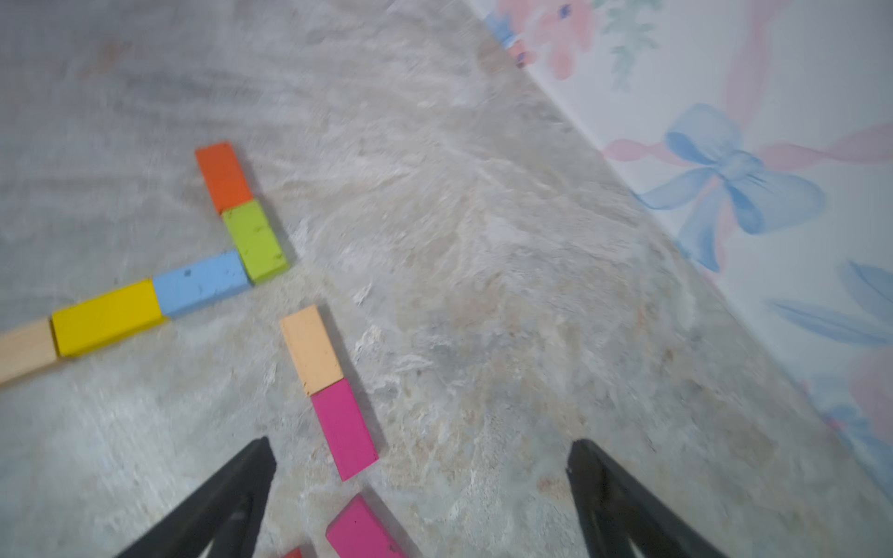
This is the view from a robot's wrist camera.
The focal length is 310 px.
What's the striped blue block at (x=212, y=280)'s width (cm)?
3.1 centimetres

